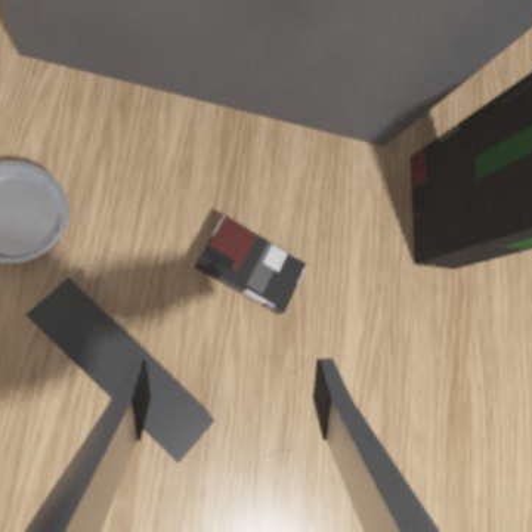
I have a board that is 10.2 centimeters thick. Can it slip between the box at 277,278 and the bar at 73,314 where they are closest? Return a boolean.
false
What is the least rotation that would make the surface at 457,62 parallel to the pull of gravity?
0°
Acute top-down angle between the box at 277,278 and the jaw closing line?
28°
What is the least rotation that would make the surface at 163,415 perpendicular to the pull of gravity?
0°
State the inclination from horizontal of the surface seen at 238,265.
0°
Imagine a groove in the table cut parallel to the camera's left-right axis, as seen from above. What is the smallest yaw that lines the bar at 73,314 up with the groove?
42°
